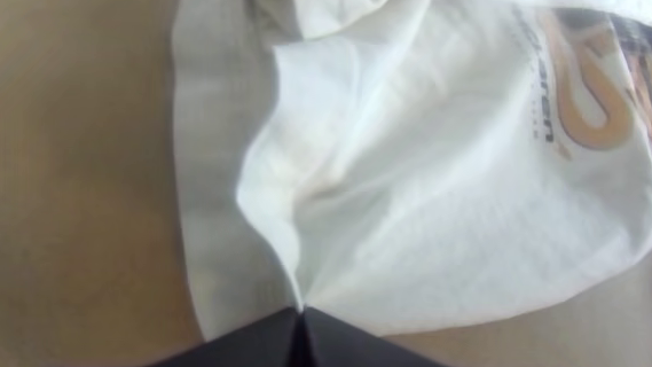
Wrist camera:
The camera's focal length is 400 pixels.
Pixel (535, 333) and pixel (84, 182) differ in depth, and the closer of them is pixel (84, 182).
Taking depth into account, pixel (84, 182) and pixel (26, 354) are 7.0 cm apart.
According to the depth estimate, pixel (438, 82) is 16.4 cm from the camera.
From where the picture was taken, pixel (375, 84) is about 14.9 cm away.
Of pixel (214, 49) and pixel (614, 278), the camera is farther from pixel (614, 278).
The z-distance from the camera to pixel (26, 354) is 10.4 cm.
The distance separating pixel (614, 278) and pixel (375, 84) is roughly 18.3 cm.
